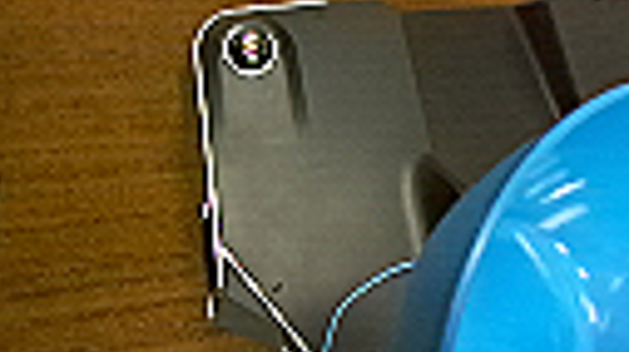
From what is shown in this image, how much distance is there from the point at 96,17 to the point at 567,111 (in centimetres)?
62.5

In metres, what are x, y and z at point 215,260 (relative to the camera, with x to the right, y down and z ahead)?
(-0.091, 0.077, 0.408)

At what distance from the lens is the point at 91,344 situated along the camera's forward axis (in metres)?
0.67

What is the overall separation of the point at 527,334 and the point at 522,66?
476 mm

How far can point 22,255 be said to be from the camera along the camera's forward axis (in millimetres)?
656

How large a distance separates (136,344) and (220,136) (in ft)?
1.38

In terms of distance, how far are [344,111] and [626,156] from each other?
1.052ft

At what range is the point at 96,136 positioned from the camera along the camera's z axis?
691 millimetres

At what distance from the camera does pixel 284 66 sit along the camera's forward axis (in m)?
0.47

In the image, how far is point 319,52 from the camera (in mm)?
478

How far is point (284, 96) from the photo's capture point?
458 mm

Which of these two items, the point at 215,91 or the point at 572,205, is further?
the point at 215,91

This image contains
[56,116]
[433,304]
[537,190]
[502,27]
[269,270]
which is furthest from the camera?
[56,116]

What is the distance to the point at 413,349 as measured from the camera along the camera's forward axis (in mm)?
141

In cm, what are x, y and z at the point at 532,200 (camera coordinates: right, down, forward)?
(8.3, 1.0, 17.4)

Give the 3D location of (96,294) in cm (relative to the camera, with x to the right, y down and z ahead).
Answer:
(-32.6, 17.8, 66.5)

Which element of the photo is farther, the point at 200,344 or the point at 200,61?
the point at 200,344

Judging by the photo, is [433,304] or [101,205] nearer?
[433,304]

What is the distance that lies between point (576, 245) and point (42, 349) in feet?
2.36

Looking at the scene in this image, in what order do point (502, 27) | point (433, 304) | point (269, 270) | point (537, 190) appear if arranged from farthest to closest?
point (502, 27) → point (269, 270) → point (537, 190) → point (433, 304)

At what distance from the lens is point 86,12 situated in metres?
0.63

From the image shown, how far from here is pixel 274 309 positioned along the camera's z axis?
15.85 inches

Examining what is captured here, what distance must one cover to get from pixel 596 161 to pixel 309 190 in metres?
0.29
